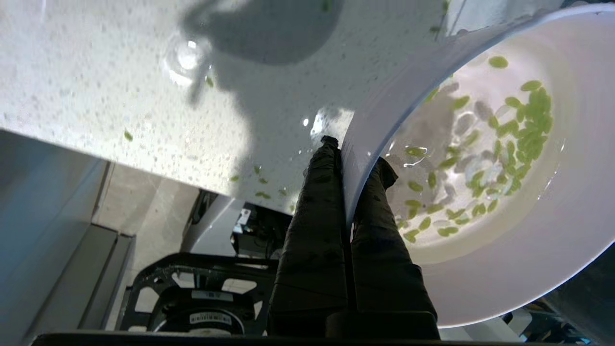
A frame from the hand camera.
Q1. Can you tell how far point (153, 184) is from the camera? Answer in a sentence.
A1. From where the picture was taken, point (153, 184) is about 47.1 inches away.

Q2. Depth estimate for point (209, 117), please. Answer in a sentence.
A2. The range from the camera to point (209, 117) is 10.3 inches.

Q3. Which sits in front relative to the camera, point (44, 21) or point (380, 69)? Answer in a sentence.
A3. Of the two, point (44, 21) and point (380, 69), the one nearest the camera is point (44, 21).

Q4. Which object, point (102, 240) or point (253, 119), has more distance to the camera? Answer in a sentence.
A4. As for point (102, 240) and point (253, 119), the farther away is point (102, 240).

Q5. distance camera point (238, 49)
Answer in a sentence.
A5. From the viewpoint of this photo, point (238, 49) is 9.5 inches away.

